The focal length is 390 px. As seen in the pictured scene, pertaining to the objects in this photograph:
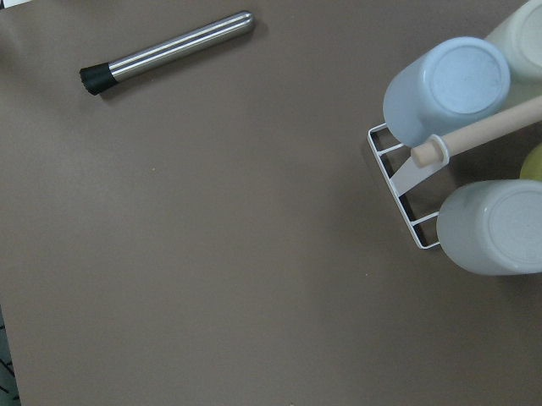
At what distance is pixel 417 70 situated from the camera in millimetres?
258

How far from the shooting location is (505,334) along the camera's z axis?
14.53 inches

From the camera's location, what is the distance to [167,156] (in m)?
0.440

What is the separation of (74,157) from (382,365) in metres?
0.403

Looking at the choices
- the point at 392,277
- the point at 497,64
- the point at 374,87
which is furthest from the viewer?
the point at 374,87

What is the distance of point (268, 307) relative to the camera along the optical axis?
40.5cm

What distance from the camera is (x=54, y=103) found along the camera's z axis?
0.469 metres

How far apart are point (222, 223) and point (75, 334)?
0.667 feet

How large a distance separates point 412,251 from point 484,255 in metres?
0.155

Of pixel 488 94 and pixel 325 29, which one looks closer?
pixel 488 94

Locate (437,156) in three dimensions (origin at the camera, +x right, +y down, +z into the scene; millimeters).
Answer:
(96, -28, 228)

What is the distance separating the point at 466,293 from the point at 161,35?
1.418 ft

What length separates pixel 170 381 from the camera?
410mm

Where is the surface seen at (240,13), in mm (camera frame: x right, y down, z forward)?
(-33, -211, 432)

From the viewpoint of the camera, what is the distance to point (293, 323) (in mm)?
399

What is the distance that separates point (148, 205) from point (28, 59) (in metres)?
0.247

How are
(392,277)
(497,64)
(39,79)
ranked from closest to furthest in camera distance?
(497,64) < (392,277) < (39,79)

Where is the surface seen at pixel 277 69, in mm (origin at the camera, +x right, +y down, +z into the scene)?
(7, -150, 434)

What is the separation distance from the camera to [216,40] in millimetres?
436

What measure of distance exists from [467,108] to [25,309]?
48.1 centimetres

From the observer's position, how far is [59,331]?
43.5 cm

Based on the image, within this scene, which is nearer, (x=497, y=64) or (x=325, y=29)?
(x=497, y=64)
